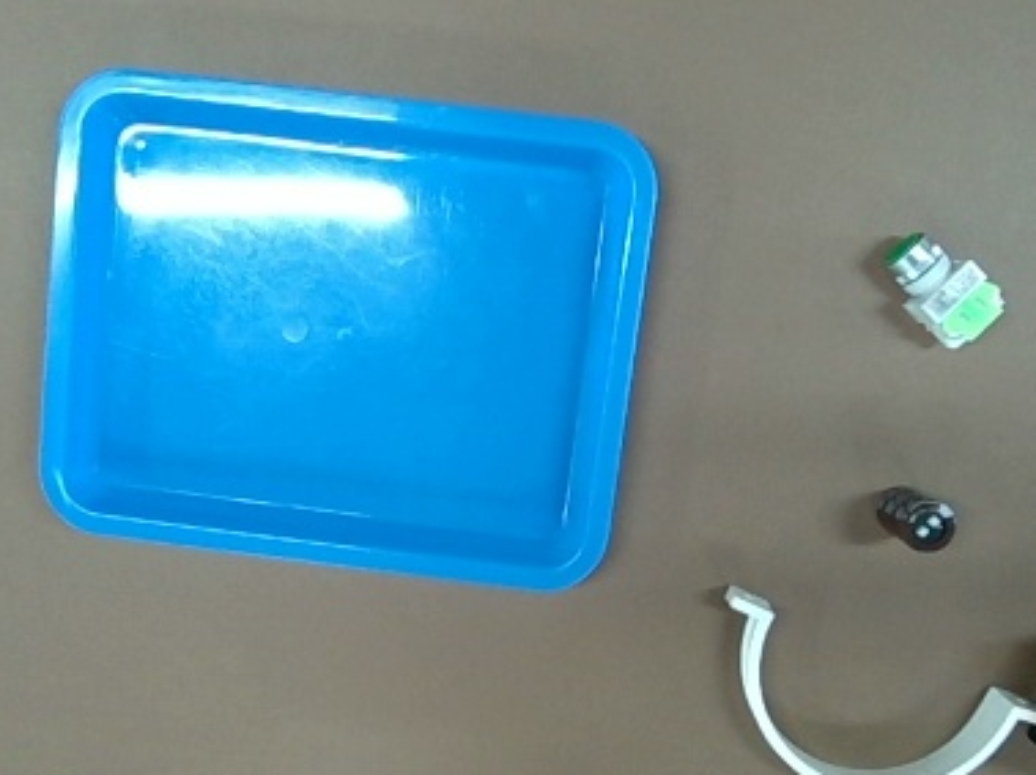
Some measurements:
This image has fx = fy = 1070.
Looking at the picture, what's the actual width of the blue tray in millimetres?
I'd estimate 333 millimetres.
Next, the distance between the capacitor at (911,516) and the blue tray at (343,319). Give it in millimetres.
Around 339 millimetres, point to point.
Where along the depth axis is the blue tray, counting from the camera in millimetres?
That's 622 millimetres.
